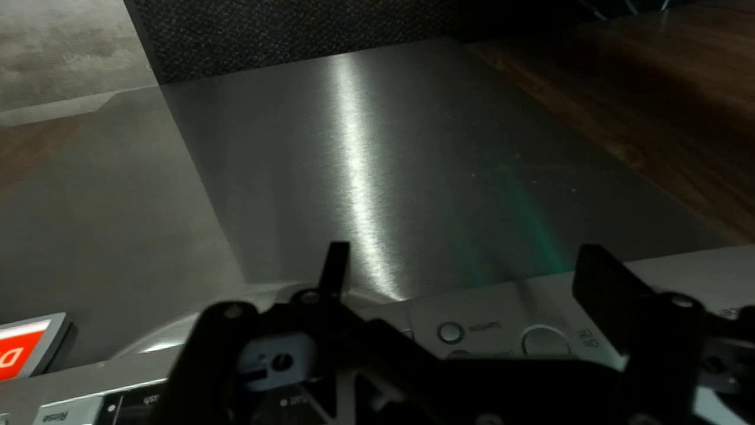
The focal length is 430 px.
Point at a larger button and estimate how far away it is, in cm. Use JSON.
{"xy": [544, 341], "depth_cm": 20.4}
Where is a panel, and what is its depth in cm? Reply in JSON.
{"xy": [495, 307], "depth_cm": 22.1}
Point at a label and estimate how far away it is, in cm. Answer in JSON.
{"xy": [588, 338], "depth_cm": 20.4}
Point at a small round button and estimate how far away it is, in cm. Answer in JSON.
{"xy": [450, 333], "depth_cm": 21.1}
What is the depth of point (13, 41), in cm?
76.5
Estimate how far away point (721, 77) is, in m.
0.51
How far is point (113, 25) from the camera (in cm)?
77.5
